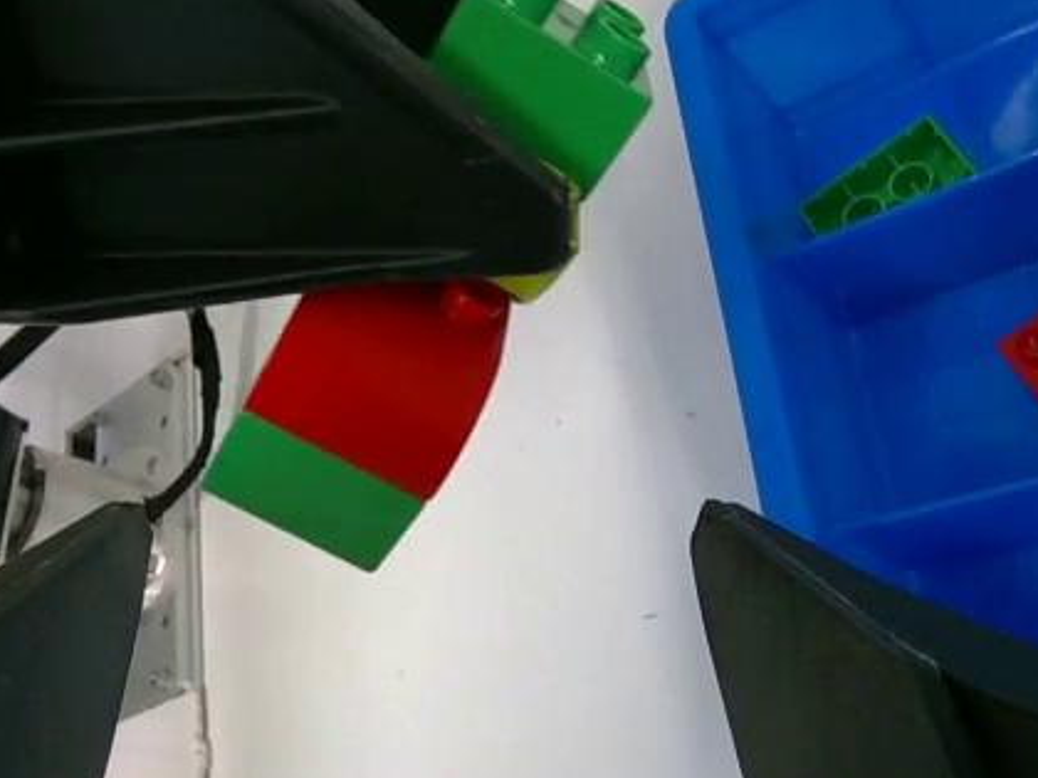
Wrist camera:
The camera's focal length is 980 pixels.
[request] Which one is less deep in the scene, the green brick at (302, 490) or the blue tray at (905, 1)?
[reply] green brick
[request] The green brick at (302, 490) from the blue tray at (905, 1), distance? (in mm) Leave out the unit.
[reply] 263
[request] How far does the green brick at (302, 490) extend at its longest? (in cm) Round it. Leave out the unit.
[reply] 3
